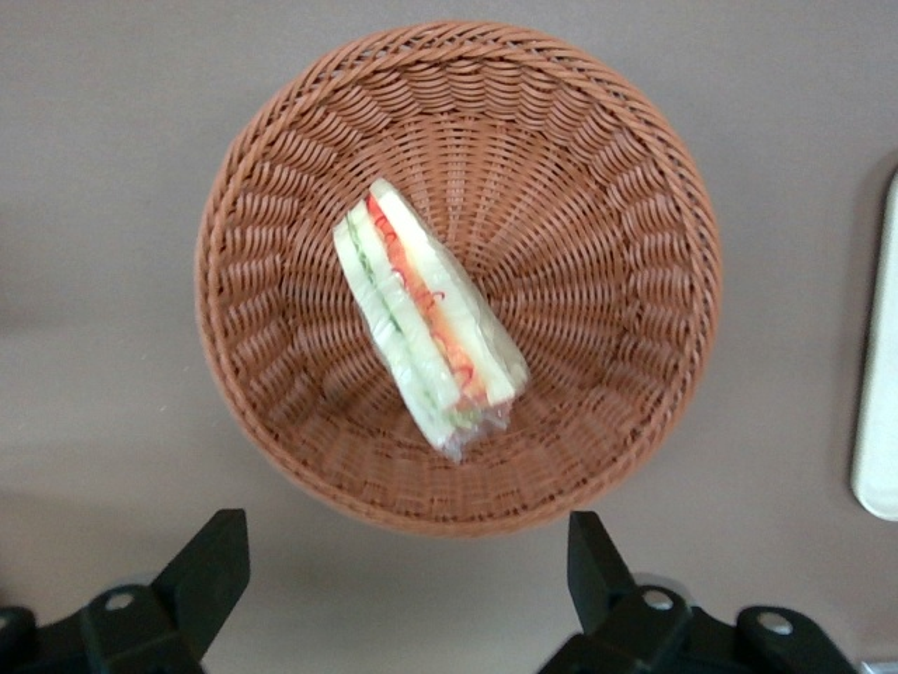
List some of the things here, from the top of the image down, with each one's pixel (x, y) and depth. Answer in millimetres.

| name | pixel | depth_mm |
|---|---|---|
| brown wicker basket | [584, 221] | 328 |
| wrapped sandwich | [459, 374] | 246 |

